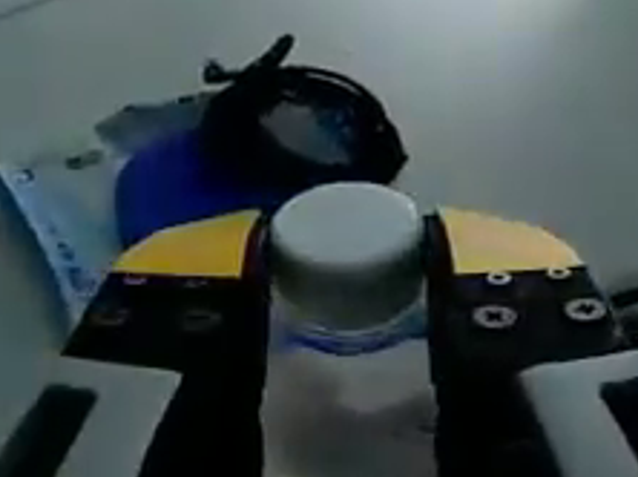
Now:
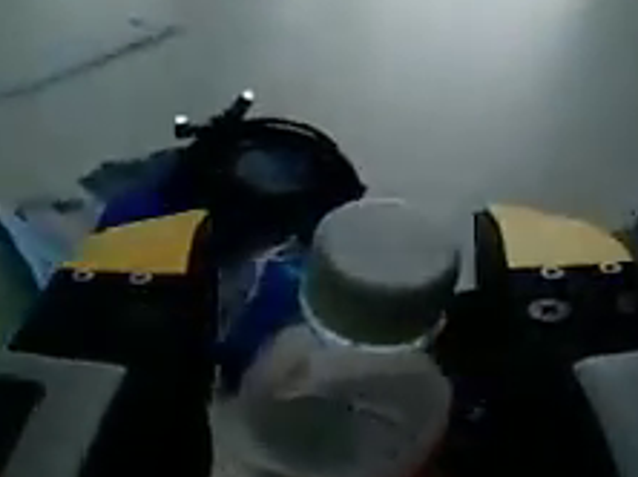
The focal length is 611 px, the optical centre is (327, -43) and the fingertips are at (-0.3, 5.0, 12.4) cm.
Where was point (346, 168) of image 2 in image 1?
[392, 134]
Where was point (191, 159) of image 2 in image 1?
[222, 108]
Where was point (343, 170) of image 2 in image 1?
[389, 138]
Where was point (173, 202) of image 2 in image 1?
[213, 181]
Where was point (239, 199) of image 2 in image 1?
[276, 168]
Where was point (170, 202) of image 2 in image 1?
[207, 176]
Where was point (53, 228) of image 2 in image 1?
[65, 188]
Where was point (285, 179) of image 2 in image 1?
[333, 148]
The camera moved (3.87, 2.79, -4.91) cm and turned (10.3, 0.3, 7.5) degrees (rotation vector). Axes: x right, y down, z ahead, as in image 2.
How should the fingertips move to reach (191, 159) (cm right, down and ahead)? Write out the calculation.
In image 1: (222, 108)
Lens distortion: noticeable, but triangulation still works here
Without the rotation = (222, 108) rotated by (-10.3, -0.3, -7.5) degrees = (241, 245)
Parallax in y = 245 - 159 = 86 px
Pixels from centre = 245 - (-43) = 288 px
Depth = (focal length × move down - pixels from centre × move ahead) / parallax = (611 × 2.79 - 288 × (-4.91)) / 86 = (1704.69 - (-1414.08)) / 86 = 3118.77 / 86 = 36.3 cm
Right of the camera ≈ -8.6 cm
Down from the camera ≈ 12.7 cm
Offset = (right, down, depth) - fingertips = (-8.6, 12.7, 36.3) - (-0.3, 5.0, 12.4) = (-8.3, 7.7, 23.9) cm
Between the fingers? no
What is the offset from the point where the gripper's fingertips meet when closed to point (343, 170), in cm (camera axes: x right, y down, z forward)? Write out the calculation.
In image 1: (389, 138)
Lens distortion: small
Without the rotation = (389, 138) rotated by (-10.3, -0.3, -7.5) degrees = (422, 255)
Parallax in y = 255 - 170 = 85 px
Pixels from centre = 255 - (-43) = 298 px
Depth = (focal length × move down - pixels from centre × move ahead) / parallax = (611 × 2.79 - 298 × (-4.91)) / 85 = (1704.69 - (-1463.18)) / 85 = 3167.87 / 85 = 37.3 cm
Right of the camera ≈ 1.0 cm
Down from the camera ≈ 13.6 cm
Offset = (right, down, depth) - fingertips = (1.0, 13.6, 37.3) - (-0.3, 5.0, 12.4) = (1.3, 8.6, 24.9) cm
Between the fingers? no
